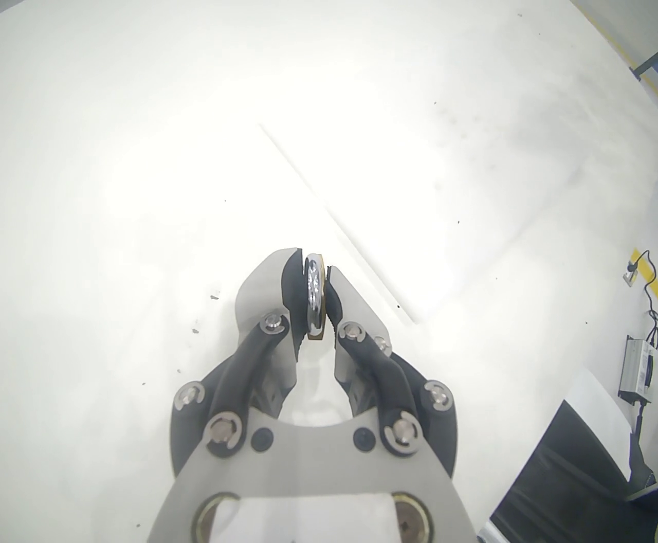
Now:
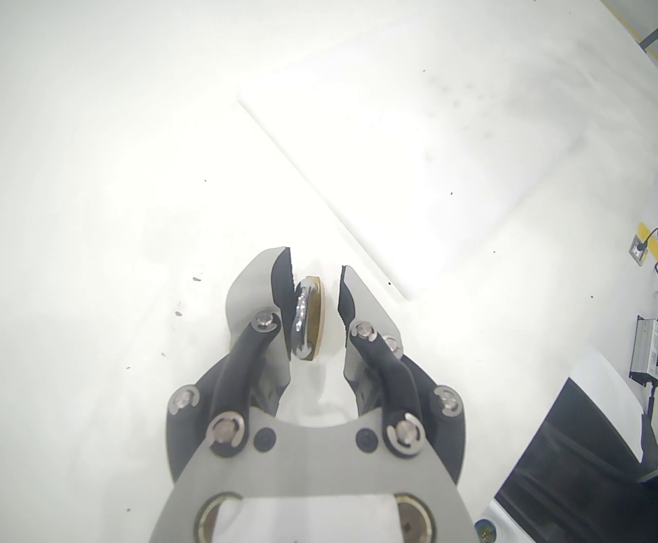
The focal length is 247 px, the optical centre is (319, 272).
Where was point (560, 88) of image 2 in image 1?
[561, 121]
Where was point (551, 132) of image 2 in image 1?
[551, 164]
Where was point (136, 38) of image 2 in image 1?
[161, 56]
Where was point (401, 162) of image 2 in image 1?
[411, 190]
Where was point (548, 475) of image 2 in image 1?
[539, 493]
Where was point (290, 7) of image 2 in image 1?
[311, 35]
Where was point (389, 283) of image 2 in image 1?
[398, 306]
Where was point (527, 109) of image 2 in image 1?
[529, 141]
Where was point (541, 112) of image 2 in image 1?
[542, 145]
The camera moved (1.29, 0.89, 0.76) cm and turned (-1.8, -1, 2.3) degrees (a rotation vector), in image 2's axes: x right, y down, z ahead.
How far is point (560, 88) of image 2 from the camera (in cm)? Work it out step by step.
Same point in image 1: (561, 121)
Lens distortion: too large to triangulate
Depth by eye: about 24.7 cm
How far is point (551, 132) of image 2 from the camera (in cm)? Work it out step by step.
Same point in image 1: (551, 164)
Lens distortion: too large to triangulate
Depth by eye: about 22.9 cm
